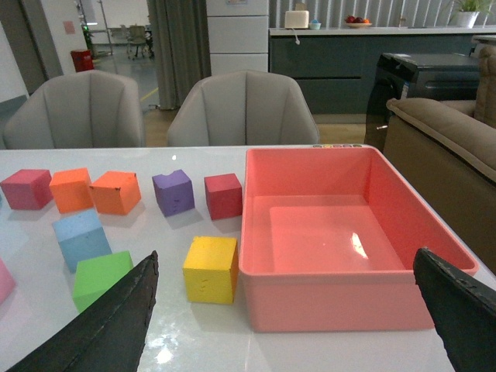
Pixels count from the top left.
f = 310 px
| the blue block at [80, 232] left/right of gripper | left |
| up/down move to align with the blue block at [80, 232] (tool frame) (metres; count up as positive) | -0.203 |
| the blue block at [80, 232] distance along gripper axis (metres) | 0.271 |
